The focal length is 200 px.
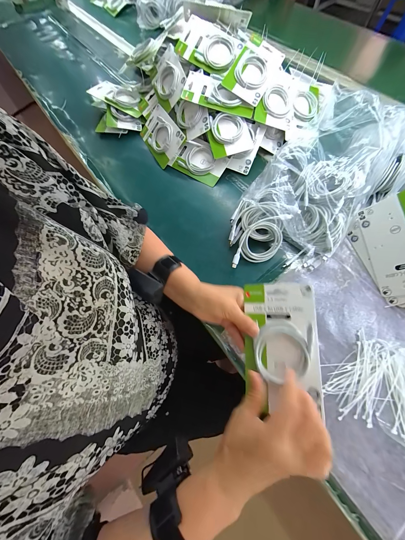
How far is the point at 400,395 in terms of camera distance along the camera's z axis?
321 mm

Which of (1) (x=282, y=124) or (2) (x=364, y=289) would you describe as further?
(1) (x=282, y=124)

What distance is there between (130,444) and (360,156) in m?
0.80

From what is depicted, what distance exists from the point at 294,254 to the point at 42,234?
0.42 m

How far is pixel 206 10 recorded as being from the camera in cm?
53.4

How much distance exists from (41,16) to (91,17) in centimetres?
26.5

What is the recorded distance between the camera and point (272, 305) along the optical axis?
0.31 m

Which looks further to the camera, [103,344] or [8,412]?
[103,344]

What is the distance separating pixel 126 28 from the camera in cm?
97.9

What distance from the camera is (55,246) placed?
18.9 centimetres

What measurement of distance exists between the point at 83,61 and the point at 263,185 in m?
1.16

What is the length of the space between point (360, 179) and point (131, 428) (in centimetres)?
57.5

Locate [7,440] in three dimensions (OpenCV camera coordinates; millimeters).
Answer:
(-133, 117, 139)

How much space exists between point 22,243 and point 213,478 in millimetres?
300

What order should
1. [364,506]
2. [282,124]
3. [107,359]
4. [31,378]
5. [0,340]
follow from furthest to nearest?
[282,124]
[364,506]
[107,359]
[31,378]
[0,340]

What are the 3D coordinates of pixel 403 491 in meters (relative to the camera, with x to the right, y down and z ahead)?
(0.277, 0.305, 0.281)

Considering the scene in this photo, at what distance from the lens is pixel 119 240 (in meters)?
0.32

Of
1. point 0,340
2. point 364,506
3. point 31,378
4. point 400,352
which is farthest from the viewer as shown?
point 400,352

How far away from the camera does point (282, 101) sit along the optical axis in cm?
53.4

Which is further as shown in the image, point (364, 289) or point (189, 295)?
point (364, 289)

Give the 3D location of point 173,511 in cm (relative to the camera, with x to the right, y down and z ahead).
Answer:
(-3.0, 25.6, 21.6)

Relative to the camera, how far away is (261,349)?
296mm

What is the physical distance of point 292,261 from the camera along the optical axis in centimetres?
42.8
